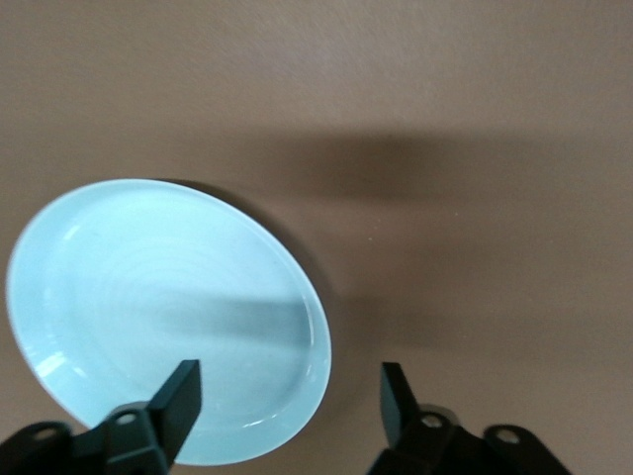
Looking at the plate, how wide is it?
The real width of the plate is roughly 7.4 inches.
